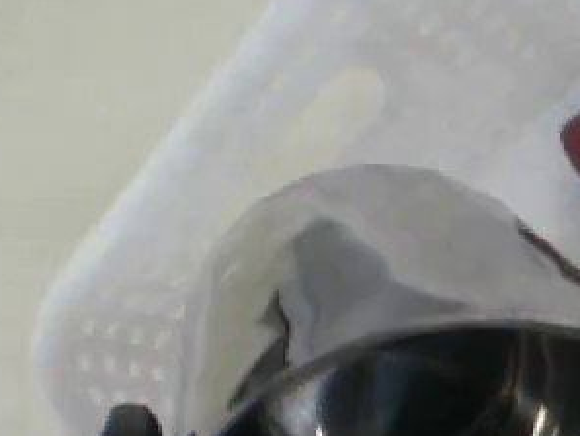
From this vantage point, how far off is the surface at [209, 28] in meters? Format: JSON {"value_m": 0.334}
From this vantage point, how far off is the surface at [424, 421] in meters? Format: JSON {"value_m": 0.164}
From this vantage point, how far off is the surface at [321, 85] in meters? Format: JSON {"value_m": 0.209}
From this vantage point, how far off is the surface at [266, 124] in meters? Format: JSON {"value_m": 0.209}
